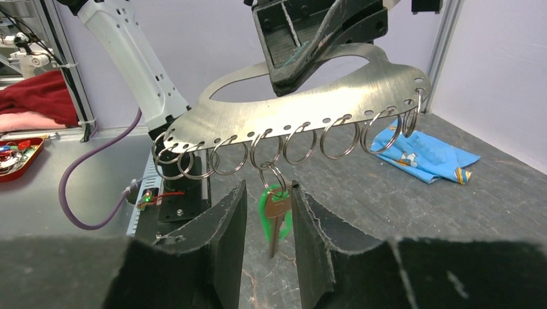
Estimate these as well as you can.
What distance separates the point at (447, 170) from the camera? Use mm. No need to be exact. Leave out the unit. 572
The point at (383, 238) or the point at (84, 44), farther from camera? point at (84, 44)
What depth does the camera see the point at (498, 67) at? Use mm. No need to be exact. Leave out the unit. 692
